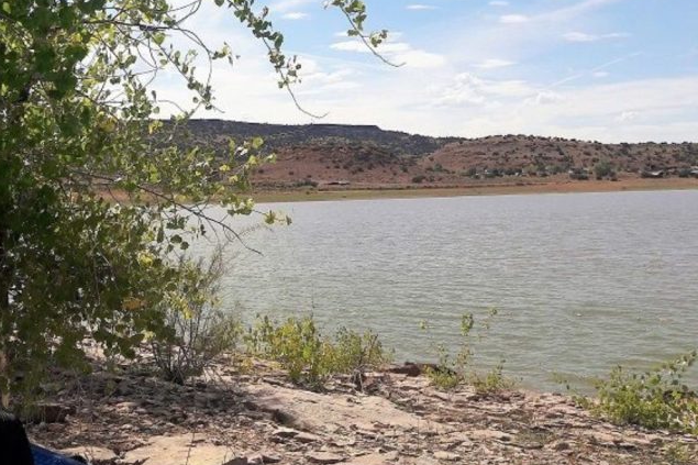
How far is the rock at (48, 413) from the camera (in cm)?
669.5
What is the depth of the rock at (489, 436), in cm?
738.1
